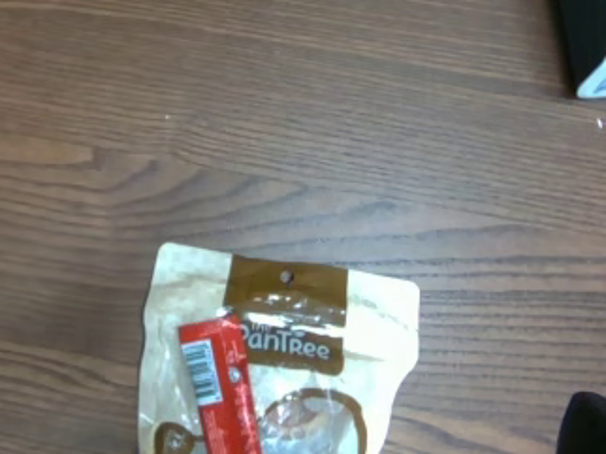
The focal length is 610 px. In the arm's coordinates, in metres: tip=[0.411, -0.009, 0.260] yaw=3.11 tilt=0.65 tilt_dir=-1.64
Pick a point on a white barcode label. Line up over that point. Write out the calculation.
White barcode label: pixel (198, 351)
Going straight down, the gripper lands at: (210, 361)
Offset right in the image: about -0.006 m
Offset up in the image: about 0.006 m
Image right, in the arm's axes = (cos(yaw), sin(yaw)) = (cos(3.11), sin(3.11)) = (-1.000, 0.032)
Image up, in the arm's axes = (-sin(yaw), cos(yaw)) = (-0.032, -1.000)
Move = offset right * image right + offset up * image up = -0.006 * (-1.000, 0.032) + 0.006 * (-0.032, -1.000) = (0.006, -0.006) m
Goal = tip + move = (0.411, -0.009) + (0.006, -0.006) = (0.417, -0.015) m
Length of the move = sqrt(0.006^2 + (-0.006)^2) = 0.008 m
Lined up before moving (within 0.02 m)? 0.008 < 0.02, so yes
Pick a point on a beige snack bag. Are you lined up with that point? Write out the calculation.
Beige snack bag: pixel (328, 315)
Going straight down, the gripper lands at: (210, 361)
Offset right in the image: about 0.066 m
Offset up in the image: about 0.026 m
Image right, in the arm's axes = (cos(yaw), sin(yaw)) = (cos(3.11), sin(3.11)) = (-1.000, 0.032)
Image up, in the arm's axes = (-sin(yaw), cos(yaw)) = (-0.032, -1.000)
Move = offset right * image right + offset up * image up = 0.066 * (-1.000, 0.032) + 0.026 * (-0.032, -1.000) = (-0.067, -0.024) m
Goal = tip + move = (0.411, -0.009) + (-0.067, -0.024) = (0.344, -0.033) m
Length of the move = sqrt((-0.067)^2 + (-0.024)^2) = 0.071 m
Lined up (within 0.02 m)? 0.071 >= 0.02, so no
